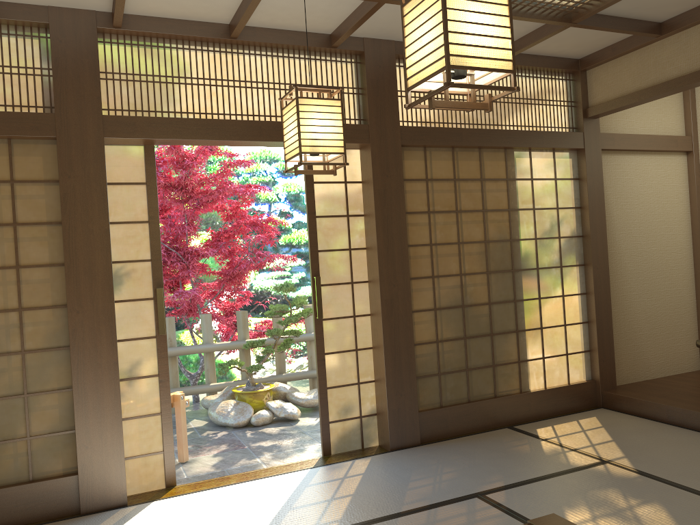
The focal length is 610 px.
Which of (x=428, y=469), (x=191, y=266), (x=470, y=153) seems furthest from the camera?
(x=191, y=266)

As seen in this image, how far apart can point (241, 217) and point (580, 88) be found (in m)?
4.38

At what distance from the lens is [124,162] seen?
3.89 meters

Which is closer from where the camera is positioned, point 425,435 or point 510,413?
point 425,435

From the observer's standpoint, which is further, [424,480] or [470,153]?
[470,153]

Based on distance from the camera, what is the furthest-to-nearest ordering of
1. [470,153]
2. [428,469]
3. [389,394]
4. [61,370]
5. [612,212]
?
[612,212]
[470,153]
[389,394]
[428,469]
[61,370]

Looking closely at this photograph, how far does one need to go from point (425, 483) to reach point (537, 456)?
2.87 ft

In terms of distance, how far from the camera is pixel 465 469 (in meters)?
3.89

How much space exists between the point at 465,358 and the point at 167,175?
11.7ft

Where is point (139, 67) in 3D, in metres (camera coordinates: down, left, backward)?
(-1.24, 1.33, -3.84)

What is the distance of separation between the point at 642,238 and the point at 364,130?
9.59 feet

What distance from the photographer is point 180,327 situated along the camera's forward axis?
32.9ft

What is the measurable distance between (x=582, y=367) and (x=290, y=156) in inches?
144

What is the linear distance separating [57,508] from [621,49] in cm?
513

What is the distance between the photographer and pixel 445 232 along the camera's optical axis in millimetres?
4721

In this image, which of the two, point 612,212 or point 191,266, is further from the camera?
point 191,266

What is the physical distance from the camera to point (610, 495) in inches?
132

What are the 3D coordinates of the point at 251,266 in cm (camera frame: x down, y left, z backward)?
(5, 117, -716)

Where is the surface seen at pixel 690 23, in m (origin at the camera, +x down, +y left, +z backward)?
(-1.68, -2.39, -4.25)

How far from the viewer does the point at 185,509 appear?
353 cm

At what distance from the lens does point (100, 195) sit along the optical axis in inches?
143

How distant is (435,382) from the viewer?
15.3ft

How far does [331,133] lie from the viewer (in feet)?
8.83
